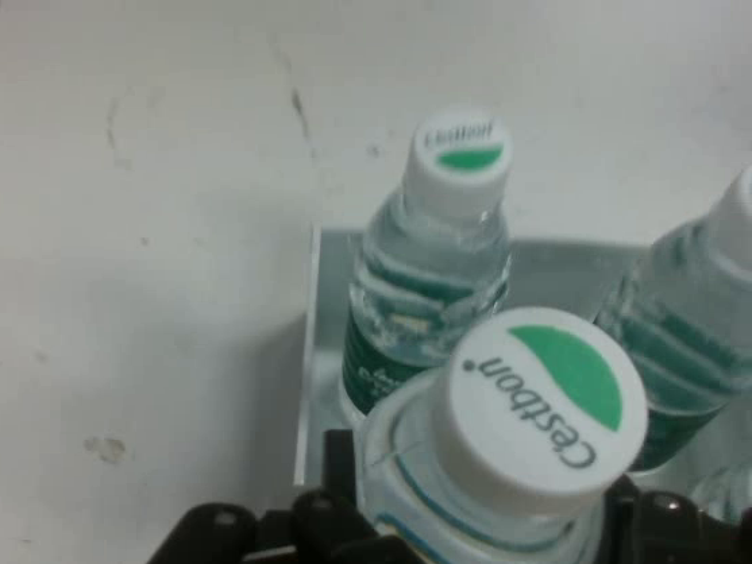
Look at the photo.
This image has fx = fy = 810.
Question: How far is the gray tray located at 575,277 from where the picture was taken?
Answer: 15.4 in.

